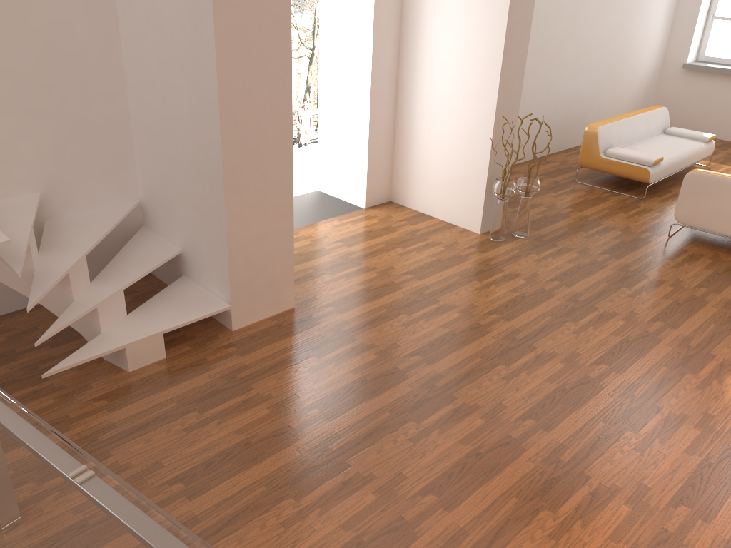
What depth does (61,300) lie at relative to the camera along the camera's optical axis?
3.54m

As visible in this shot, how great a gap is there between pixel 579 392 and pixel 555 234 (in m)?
2.45

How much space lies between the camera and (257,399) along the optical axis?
342 centimetres

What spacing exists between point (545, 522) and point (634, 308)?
2.29 m

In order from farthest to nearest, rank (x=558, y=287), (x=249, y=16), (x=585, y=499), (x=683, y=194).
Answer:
(x=683, y=194), (x=558, y=287), (x=249, y=16), (x=585, y=499)

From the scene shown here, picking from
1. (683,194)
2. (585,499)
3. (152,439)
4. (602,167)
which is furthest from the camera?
(602,167)

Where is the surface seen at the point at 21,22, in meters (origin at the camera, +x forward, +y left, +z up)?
(3.61, 1.97, 1.44)

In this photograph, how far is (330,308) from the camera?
14.3 feet

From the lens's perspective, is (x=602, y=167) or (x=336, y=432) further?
(x=602, y=167)

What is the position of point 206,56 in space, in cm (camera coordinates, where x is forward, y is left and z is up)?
(337, 84, 116)

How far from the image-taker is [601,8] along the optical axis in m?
7.95

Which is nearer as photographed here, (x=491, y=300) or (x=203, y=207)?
(x=203, y=207)

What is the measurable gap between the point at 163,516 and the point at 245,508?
1.06 metres

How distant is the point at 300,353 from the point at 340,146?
2.92 metres

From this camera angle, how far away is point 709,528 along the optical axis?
8.99 feet

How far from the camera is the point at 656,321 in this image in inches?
172

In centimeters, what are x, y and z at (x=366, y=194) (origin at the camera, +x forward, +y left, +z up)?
(612, -1, 77)

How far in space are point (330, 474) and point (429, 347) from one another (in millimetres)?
1258

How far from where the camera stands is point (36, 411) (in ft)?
10.7

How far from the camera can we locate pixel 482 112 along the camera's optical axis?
5.30 metres

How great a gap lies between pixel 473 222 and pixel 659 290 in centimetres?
165

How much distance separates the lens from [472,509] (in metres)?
2.78

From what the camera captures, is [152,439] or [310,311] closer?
[152,439]
